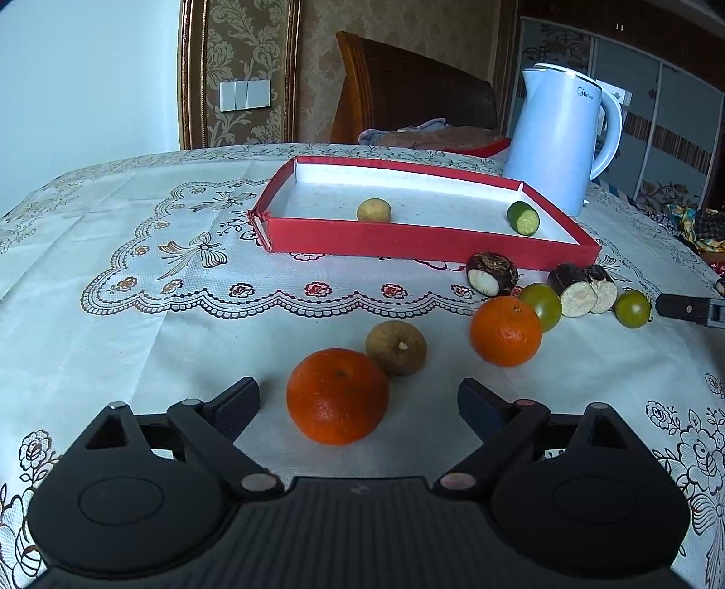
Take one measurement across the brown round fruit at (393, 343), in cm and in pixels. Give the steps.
Real span ≈ 3.3 cm
Edge pixels: (375, 326), (420, 369)
Apparent span = √((420 - 375)² + (369 - 326)²) = 62 px
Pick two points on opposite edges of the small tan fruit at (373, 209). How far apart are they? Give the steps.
Real span ≈ 3.2 cm
Edge pixels: (357, 209), (391, 211)
Apparent span = √((391 - 357)² + (211 - 209)²) = 34 px
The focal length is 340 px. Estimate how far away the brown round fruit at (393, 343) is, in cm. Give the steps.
Depth = focal length · real span / apparent span = 340 · 3.3 / 62 = 18.1 cm
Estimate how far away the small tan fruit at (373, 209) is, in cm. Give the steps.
Depth = focal length · real span / apparent span = 340 · 3.2 / 34 = 32.0 cm
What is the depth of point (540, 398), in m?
0.167
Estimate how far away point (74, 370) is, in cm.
14.5
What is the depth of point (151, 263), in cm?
24.2
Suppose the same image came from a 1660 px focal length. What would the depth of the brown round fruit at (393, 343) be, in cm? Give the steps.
Depth = focal length · real span / apparent span = 1660 · 3.3 / 62 = 88.4 cm
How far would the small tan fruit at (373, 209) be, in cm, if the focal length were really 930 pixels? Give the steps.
Depth = focal length · real span / apparent span = 930 · 3.2 / 34 = 87.5 cm
